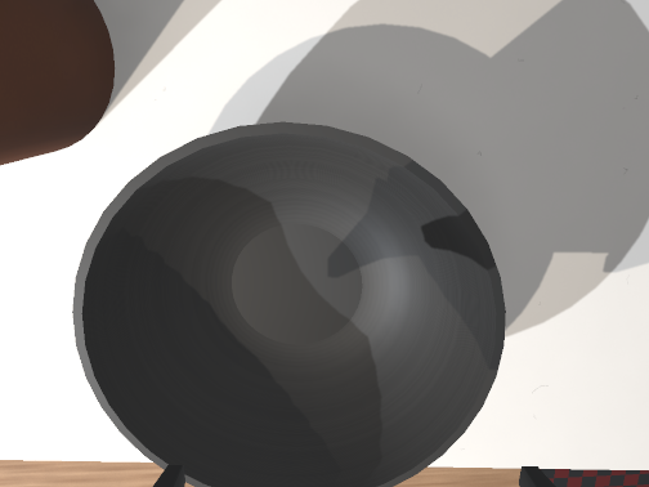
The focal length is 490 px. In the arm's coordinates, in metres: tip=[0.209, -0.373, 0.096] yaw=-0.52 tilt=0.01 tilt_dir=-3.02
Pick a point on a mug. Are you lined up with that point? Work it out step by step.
Mug: pixel (1, 65)
Spot straight below the gripper: (342, 341)
Offset right in the picture ≈ -0.085 m
Offset up in the picture ≈ 0.108 m
Picture right, in the arm's axes = (cos(yaw), sin(yaw)) = (cos(-0.52), sin(-0.52)) = (0.868, -0.497)
Picture up, in the arm's axes = (-sin(yaw), cos(yaw)) = (0.497, 0.868)
Move = offset right · picture right + offset up · picture up = -0.085 · (0.868, -0.497) + 0.108 · (0.497, 0.868) = (-0.020, 0.136) m
New position = tip + move = (0.209, -0.373) + (-0.020, 0.136) = (0.189, -0.237) m
Length of the move = √((-0.020)² + 0.136²) = 0.137 m
Lined up (within 0.02 m)? 0.137 ≥ 0.02, so no
